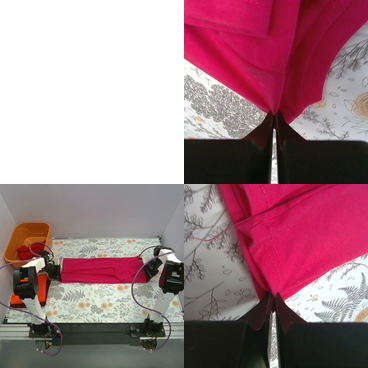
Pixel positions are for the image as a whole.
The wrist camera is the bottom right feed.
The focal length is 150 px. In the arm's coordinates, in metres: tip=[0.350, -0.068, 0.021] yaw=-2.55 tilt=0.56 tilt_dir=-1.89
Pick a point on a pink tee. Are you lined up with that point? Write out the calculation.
Pink tee: pixel (308, 232)
Spot straight below the gripper: (269, 290)
Offset right in the picture: about 0.037 m
Offset up in the picture: about 0.056 m
Picture right, in the arm's axes = (cos(yaw), sin(yaw)) = (cos(-2.55), sin(-2.55)) = (-0.830, -0.558)
Picture up, in the arm's axes = (-sin(yaw), cos(yaw)) = (0.558, -0.830)
Move = offset right * picture right + offset up * picture up = 0.037 * (-0.830, -0.558) + 0.056 * (0.558, -0.830) = (0.001, -0.067) m
New position = tip + move = (0.350, -0.068) + (0.001, -0.067) = (0.351, -0.135) m
Length of the move = sqrt(0.001^2 + (-0.067)^2) = 0.067 m
Lined up (within 0.02 m)? 0.067 >= 0.02, so no
